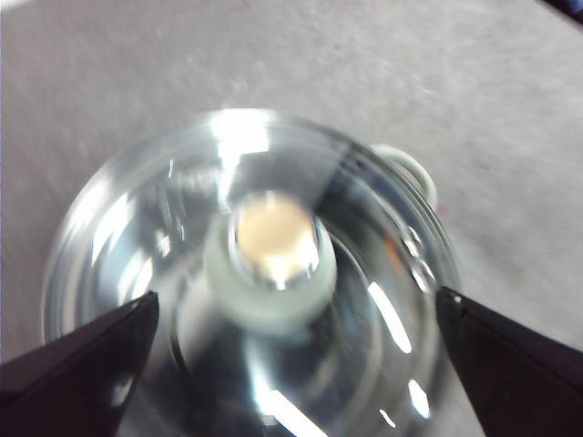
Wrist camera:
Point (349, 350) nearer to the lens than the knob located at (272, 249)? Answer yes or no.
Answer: No
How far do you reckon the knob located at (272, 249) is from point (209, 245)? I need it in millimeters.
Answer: Estimated: 39 millimeters.
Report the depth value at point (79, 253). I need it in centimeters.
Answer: The depth is 23.6 centimeters.
